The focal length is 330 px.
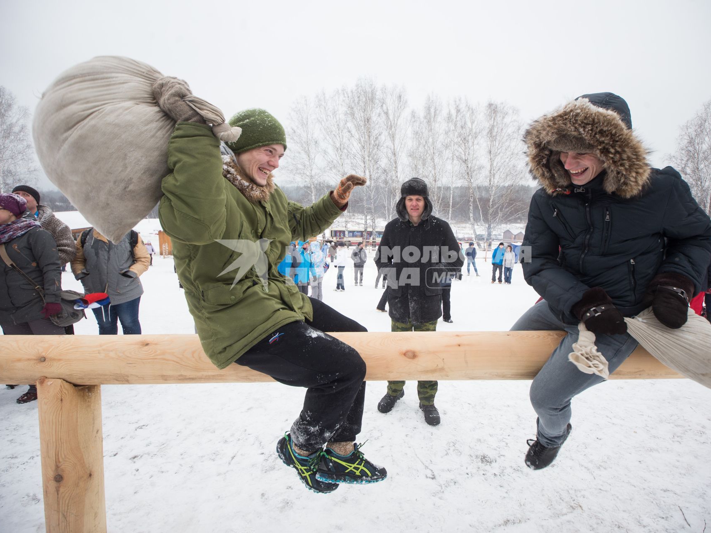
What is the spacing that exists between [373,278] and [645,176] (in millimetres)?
11402

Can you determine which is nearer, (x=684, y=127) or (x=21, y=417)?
(x=21, y=417)

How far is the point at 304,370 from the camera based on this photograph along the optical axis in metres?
1.29

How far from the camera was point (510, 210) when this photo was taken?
72.2 feet

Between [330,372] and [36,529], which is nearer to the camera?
[330,372]

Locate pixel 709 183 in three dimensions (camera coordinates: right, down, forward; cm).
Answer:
(2042, -480, 1804)

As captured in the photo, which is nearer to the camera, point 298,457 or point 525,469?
point 298,457

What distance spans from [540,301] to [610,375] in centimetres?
47

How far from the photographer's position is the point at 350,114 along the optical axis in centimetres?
1862

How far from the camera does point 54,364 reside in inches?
63.4

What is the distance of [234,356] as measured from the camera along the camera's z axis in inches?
49.5

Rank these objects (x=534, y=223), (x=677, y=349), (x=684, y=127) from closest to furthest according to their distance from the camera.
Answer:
(x=677, y=349)
(x=534, y=223)
(x=684, y=127)

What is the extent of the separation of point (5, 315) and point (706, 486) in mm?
5481

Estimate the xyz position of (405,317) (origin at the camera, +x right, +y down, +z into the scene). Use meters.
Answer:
(0.45, 0.45, 2.95)

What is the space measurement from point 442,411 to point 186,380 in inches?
84.5

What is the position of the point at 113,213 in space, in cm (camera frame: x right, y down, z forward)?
(-77, -17, 110)

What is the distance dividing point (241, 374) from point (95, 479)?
934mm

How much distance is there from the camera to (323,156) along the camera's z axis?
19.1 m

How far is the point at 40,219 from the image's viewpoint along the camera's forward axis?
11.3 feet

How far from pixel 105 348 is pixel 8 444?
1861mm

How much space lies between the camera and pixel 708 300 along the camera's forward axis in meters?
5.18

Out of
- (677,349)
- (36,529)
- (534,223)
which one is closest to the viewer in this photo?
(677,349)

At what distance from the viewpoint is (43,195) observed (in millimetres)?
34251
